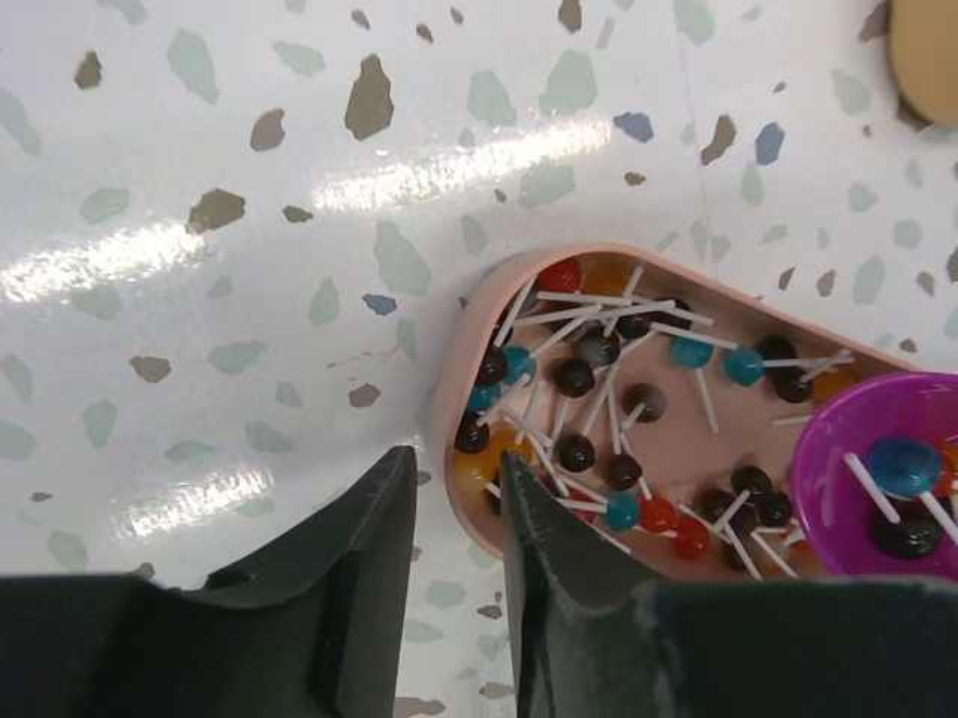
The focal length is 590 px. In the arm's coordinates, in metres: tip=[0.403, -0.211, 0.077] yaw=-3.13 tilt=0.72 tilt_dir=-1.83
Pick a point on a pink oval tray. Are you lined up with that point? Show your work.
Pink oval tray: pixel (449, 449)
Spot straight below the gripper: (444, 440)
Gap right in the picture: about 0.001 m
Gap up in the picture: about -0.002 m
Picture right, in the arm's axes = (cos(yaw), sin(yaw)) = (cos(-3.13), sin(-3.13)) = (-1.000, -0.012)
Picture up, in the arm's axes = (-sin(yaw), cos(yaw)) = (0.012, -1.000)
Move = gap right * picture right + gap up * picture up = 0.001 * (-1.000, -0.012) + (-0.002) * (0.012, -1.000) = (-0.001, 0.002) m
Target = tip + move = (0.403, -0.211) + (-0.001, 0.002) = (0.402, -0.209) m
Distance to move = sqrt((-0.001)^2 + 0.002^2) = 0.002 m
Lined up (within 0.02 m)? 0.002 < 0.02, so yes
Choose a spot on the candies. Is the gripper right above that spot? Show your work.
Candies: pixel (575, 452)
Spot straight below the gripper: (444, 440)
Gap right in the picture: about 0.051 m
Gap up in the picture: about -0.015 m
Picture right, in the arm's axes = (cos(yaw), sin(yaw)) = (cos(-3.13), sin(-3.13)) = (-1.000, -0.012)
Picture up, in the arm's axes = (-sin(yaw), cos(yaw)) = (0.012, -1.000)
Move = gap right * picture right + gap up * picture up = 0.051 * (-1.000, -0.012) + (-0.015) * (0.012, -1.000) = (-0.051, 0.014) m
Target = tip + move = (0.403, -0.211) + (-0.051, 0.014) = (0.352, -0.197) m
Distance to move = sqrt((-0.051)^2 + 0.014^2) = 0.053 m
Lined up (within 0.02 m)? 0.053 >= 0.02, so no
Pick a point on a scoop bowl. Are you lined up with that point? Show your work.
Scoop bowl: pixel (833, 471)
Spot straight below the gripper: (444, 440)
Gap right in the picture: about 0.078 m
Gap up in the picture: about 0.004 m
Picture right, in the arm's axes = (cos(yaw), sin(yaw)) = (cos(-3.13), sin(-3.13)) = (-1.000, -0.012)
Picture up, in the arm's axes = (-sin(yaw), cos(yaw)) = (0.012, -1.000)
Move = gap right * picture right + gap up * picture up = 0.078 * (-1.000, -0.012) + 0.004 * (0.012, -1.000) = (-0.078, -0.005) m
Target = tip + move = (0.403, -0.211) + (-0.078, -0.005) = (0.325, -0.216) m
Distance to move = sqrt((-0.078)^2 + (-0.005)^2) = 0.078 m
Lined up (within 0.02 m)? 0.078 >= 0.02, so no
